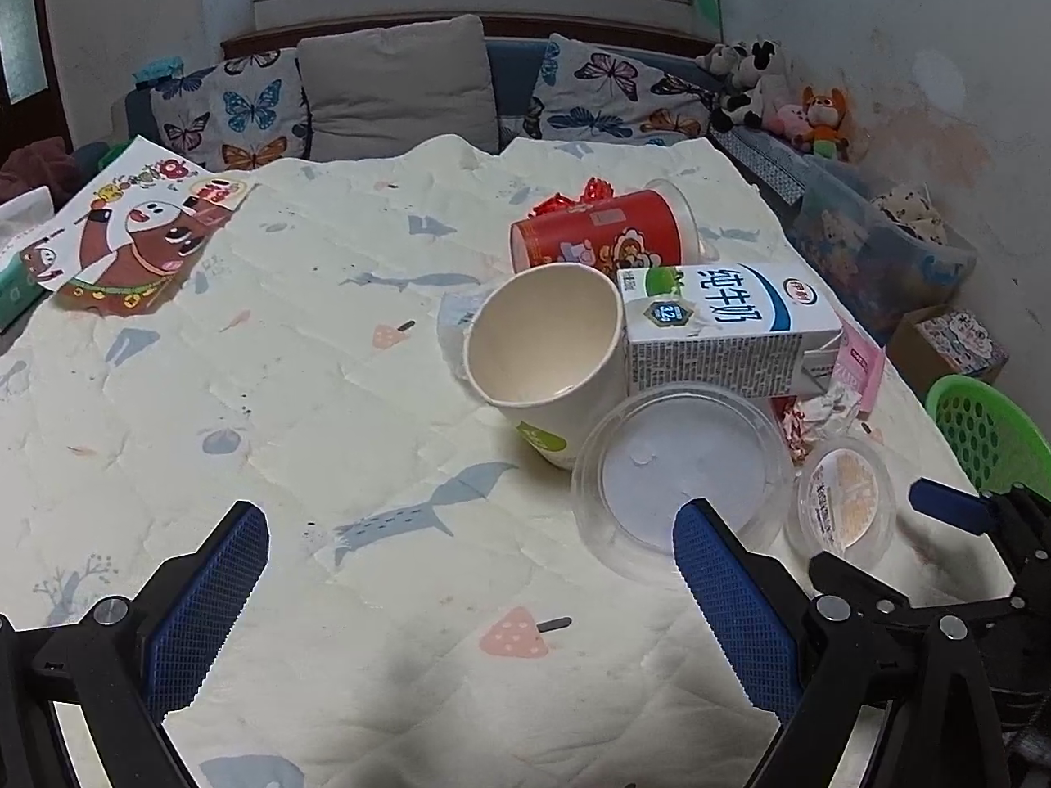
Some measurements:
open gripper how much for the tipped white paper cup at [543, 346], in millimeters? 76 mm
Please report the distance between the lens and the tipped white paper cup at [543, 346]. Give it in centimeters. 22.8 cm
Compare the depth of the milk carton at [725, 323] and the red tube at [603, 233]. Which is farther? the red tube
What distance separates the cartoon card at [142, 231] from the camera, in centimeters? 42.3 cm
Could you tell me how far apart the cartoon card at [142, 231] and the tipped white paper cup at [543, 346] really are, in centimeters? 43.3 cm
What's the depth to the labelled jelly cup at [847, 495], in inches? 7.7 in
